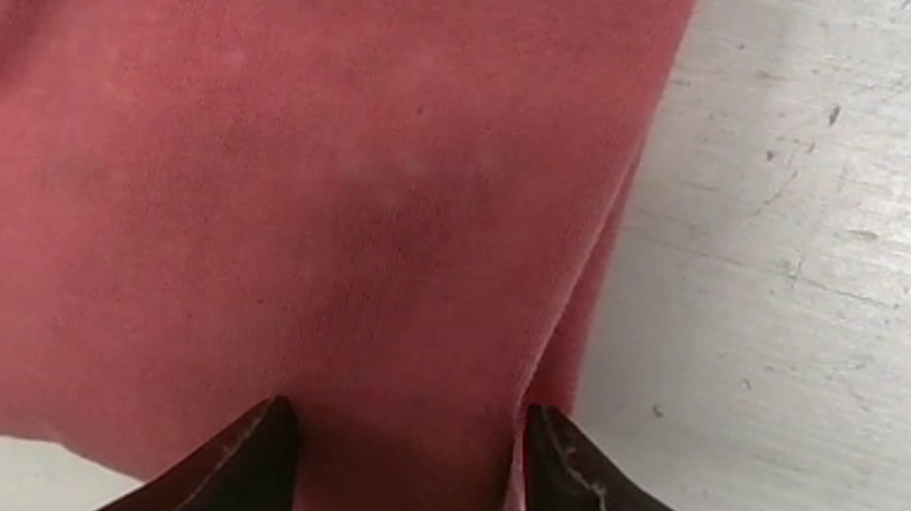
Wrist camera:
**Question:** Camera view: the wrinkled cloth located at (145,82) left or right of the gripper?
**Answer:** left

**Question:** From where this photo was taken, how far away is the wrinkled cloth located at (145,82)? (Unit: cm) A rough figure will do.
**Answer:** 14

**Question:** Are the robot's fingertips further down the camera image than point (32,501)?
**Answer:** no

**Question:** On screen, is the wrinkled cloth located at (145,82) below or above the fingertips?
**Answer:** above

